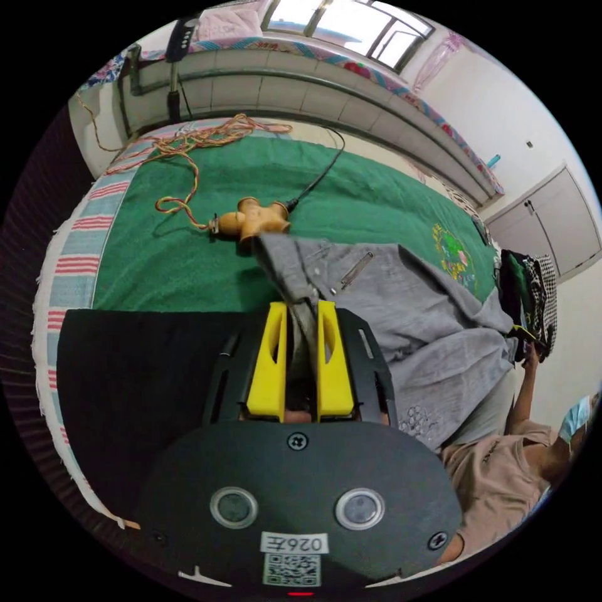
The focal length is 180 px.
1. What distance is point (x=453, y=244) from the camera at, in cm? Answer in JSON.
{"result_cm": 54.6}
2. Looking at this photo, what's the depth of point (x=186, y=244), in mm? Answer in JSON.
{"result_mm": 262}
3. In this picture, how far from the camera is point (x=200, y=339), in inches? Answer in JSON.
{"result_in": 8.3}
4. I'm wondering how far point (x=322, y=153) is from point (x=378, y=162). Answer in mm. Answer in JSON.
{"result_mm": 271}
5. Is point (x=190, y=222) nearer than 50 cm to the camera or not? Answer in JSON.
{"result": true}
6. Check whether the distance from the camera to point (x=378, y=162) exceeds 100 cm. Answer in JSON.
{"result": false}
